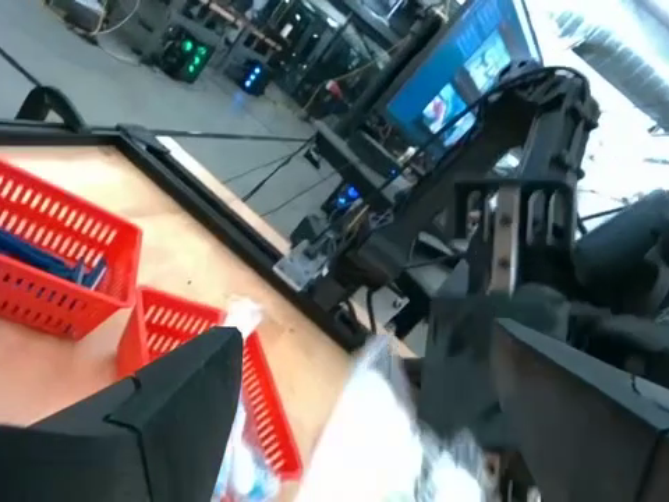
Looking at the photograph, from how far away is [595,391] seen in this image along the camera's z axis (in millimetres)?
70

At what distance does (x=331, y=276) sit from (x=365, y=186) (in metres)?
0.53

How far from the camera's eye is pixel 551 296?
208 mm

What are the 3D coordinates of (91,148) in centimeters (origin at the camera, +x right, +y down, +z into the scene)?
(-31.1, -13.1, 56.8)

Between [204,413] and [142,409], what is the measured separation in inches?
0.71

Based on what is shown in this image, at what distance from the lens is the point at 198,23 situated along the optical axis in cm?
423.4

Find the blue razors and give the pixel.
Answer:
(43,265)

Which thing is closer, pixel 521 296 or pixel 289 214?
pixel 521 296

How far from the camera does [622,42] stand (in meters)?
3.53

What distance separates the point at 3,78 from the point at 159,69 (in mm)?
2063

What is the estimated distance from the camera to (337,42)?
4.61m

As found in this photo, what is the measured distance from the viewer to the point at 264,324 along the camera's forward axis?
539mm

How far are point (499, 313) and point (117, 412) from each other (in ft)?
0.58

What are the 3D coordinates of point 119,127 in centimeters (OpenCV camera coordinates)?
(-30.1, -17.2, 62.3)

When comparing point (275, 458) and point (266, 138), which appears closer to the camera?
point (275, 458)

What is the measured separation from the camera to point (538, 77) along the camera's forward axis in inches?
18.32

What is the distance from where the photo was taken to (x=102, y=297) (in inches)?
12.03

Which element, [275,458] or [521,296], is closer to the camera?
[521,296]
